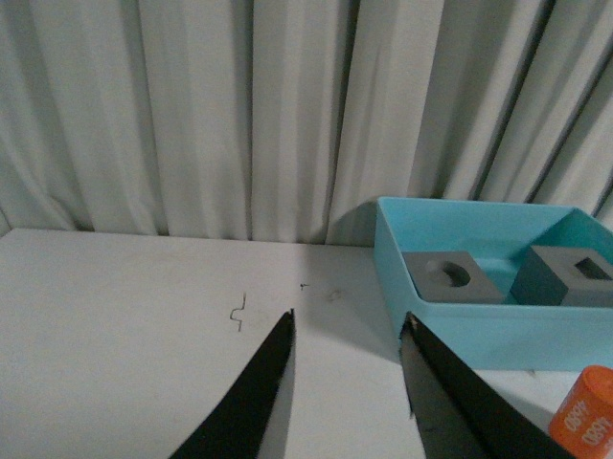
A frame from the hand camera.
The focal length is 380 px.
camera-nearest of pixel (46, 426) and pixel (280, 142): Pixel (46, 426)
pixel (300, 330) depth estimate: 46.7 centimeters
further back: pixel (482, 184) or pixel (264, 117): Pixel (482, 184)
